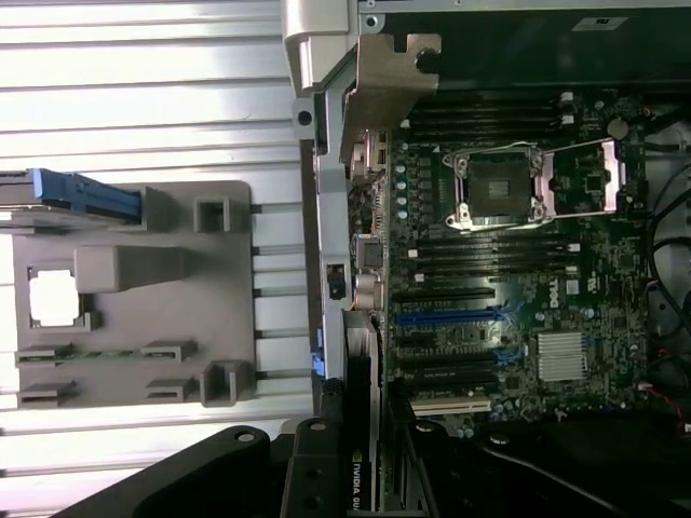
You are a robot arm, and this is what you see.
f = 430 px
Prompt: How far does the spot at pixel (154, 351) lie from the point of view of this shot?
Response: 375 mm

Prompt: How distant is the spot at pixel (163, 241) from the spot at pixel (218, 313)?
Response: 85 mm

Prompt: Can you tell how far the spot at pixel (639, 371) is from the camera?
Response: 402 mm

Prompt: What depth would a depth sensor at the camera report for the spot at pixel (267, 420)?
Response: 410 mm

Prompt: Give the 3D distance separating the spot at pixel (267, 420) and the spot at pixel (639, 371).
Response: 360 mm

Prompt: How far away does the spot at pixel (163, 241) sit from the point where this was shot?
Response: 396 mm

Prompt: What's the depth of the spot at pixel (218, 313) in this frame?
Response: 400 mm

